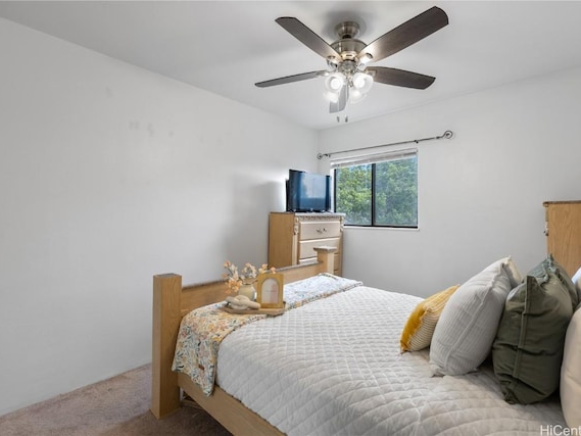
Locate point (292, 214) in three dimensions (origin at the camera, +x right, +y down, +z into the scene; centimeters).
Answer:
(3, -3, 330)

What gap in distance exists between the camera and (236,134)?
3282mm

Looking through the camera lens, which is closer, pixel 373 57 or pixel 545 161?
pixel 373 57

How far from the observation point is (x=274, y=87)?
9.36 ft

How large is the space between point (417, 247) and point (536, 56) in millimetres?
1919

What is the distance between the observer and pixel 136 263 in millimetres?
2542

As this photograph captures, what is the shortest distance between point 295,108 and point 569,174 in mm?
2607

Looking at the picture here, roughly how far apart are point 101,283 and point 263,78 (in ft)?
7.06

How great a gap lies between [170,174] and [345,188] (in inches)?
90.1

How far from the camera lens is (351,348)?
1.34 m

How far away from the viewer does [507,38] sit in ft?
6.49

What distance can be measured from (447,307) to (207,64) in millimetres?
2426

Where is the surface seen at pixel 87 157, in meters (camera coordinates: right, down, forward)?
(-1.51, -0.45, 2.27)

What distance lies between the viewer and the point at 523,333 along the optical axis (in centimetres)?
94

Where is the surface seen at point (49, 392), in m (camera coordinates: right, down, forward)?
(-1.66, 1.20, 2.11)

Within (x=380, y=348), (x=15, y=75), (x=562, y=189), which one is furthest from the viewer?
(x=562, y=189)

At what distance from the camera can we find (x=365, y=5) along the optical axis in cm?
169

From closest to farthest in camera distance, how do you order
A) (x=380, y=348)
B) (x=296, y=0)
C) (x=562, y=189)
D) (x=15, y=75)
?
(x=380, y=348) → (x=296, y=0) → (x=15, y=75) → (x=562, y=189)

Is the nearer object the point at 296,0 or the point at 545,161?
the point at 296,0

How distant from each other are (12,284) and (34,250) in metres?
0.23

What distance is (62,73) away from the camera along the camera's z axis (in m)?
2.15

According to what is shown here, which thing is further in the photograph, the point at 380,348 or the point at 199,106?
the point at 199,106

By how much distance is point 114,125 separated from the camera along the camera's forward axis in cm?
240
